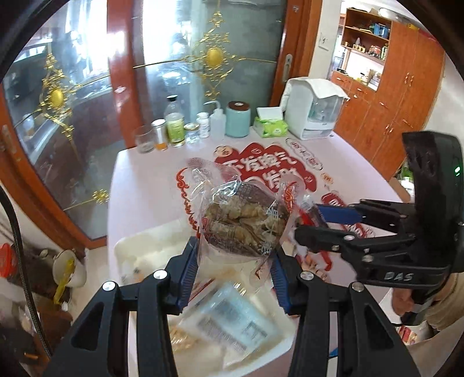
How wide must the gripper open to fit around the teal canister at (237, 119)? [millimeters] 99 millimeters
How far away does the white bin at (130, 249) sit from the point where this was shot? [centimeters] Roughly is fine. 33 centimeters
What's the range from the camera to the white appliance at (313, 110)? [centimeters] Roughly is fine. 65 centimeters
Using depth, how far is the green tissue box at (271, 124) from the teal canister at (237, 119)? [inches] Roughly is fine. 6 inches
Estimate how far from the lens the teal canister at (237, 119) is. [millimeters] 655 millimeters
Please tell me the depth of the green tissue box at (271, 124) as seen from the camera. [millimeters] 707 millimeters
